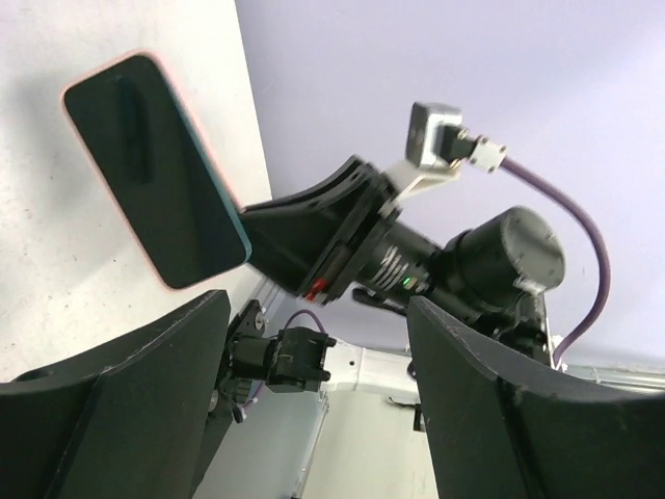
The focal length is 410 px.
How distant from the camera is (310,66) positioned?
65.2 centimetres

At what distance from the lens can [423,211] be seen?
0.741 metres

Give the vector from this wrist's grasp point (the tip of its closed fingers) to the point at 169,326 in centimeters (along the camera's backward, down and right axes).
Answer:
(4.4, 0.2, -3.6)

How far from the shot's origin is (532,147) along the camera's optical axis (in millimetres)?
645

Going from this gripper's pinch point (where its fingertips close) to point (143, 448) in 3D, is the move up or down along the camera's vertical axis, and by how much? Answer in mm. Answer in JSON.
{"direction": "down", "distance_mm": 24}

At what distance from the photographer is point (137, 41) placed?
0.402 m

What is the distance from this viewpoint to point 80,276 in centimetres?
34.9

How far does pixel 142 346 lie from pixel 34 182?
29.1cm

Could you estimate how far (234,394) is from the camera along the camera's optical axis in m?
0.589

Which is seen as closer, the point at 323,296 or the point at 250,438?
the point at 323,296

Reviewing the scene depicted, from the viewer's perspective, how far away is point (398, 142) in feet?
2.252

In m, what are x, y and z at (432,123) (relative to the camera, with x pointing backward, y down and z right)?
(-0.256, -0.082, 0.064)

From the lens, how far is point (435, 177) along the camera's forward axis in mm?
270

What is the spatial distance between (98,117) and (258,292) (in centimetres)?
46.4

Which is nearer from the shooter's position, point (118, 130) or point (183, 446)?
point (183, 446)

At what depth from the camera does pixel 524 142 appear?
645mm

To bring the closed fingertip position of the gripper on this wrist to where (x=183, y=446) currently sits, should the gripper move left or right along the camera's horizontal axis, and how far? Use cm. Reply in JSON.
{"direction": "left", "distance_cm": 3.4}

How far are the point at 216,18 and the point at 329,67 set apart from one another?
0.614ft

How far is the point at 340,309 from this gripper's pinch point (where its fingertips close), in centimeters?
74.1

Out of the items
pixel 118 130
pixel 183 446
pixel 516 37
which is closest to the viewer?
pixel 183 446

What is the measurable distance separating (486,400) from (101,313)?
382 millimetres

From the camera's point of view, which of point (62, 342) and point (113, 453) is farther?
point (62, 342)

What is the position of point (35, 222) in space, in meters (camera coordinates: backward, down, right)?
(-0.308, -0.024, -0.225)

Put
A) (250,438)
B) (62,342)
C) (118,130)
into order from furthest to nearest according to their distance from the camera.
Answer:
(250,438), (62,342), (118,130)

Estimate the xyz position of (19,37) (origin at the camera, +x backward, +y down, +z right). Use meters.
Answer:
(-0.292, -0.156, -0.224)

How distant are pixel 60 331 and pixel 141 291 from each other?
0.097 m

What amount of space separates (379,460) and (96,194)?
2487mm
